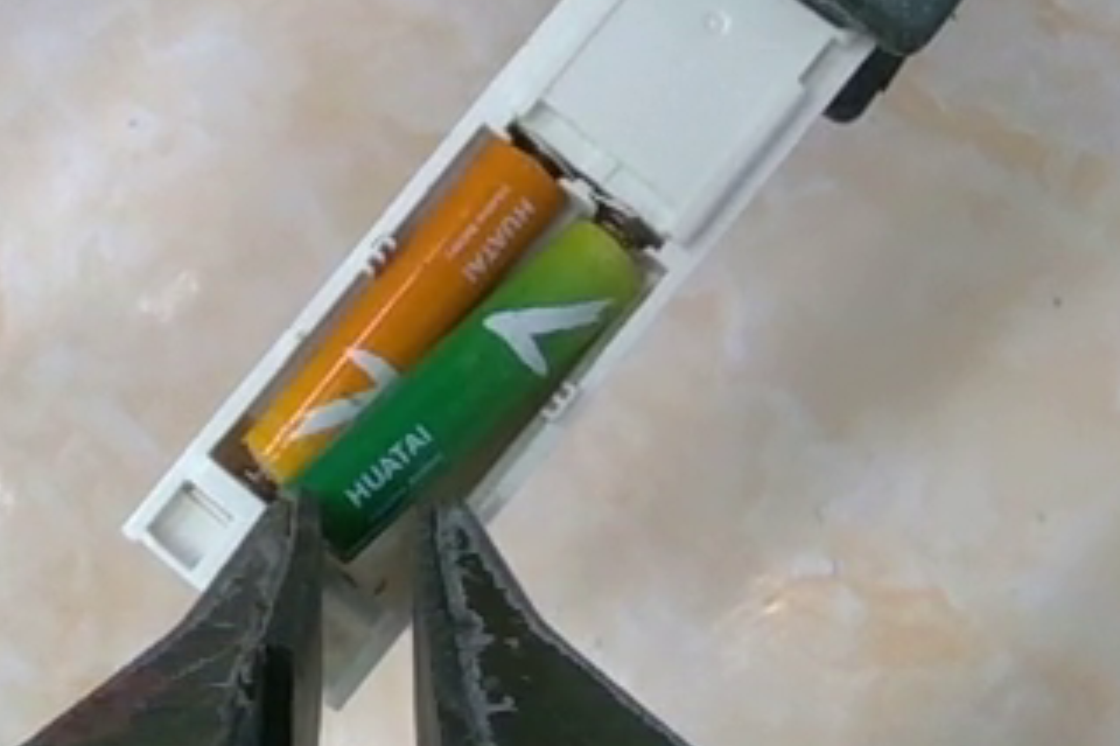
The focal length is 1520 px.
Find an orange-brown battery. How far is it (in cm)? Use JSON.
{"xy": [467, 239], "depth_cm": 15.5}
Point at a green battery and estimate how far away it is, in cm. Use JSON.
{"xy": [488, 376], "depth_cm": 15.4}
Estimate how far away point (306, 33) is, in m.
0.36
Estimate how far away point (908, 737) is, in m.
0.29
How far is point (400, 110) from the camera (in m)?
0.35
